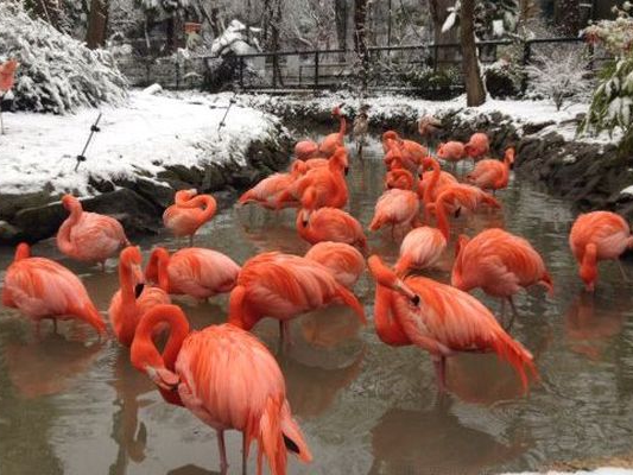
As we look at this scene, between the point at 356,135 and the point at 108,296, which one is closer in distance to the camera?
the point at 108,296

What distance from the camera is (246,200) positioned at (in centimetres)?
793

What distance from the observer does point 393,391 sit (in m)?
3.84

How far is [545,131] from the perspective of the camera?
39.8ft

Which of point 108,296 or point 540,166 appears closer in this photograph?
point 108,296

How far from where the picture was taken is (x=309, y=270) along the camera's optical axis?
416 centimetres

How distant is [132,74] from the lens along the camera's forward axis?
30204mm

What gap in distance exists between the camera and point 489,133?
14495 mm

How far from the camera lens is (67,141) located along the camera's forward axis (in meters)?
8.55

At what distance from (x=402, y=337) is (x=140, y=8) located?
120 feet

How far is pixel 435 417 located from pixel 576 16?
20000 mm

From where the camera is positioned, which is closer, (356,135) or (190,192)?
(190,192)

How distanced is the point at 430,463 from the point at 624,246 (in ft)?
10.6

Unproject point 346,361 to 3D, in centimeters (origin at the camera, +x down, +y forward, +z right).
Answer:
(75, 426, 18)

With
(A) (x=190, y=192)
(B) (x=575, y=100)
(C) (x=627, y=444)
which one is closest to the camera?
(C) (x=627, y=444)

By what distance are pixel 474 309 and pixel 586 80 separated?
12.8 meters

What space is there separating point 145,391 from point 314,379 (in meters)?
0.94

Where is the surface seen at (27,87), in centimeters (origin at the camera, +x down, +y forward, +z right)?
(-225, 1054, -433)

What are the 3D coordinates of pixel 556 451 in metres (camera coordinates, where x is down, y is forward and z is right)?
(0.97, 3.18, 1.09)

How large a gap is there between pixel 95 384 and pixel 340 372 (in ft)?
4.53

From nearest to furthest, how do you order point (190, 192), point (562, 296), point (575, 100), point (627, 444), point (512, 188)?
point (627, 444), point (562, 296), point (190, 192), point (512, 188), point (575, 100)

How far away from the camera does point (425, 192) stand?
7169 millimetres

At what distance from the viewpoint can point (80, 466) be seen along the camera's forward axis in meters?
3.09
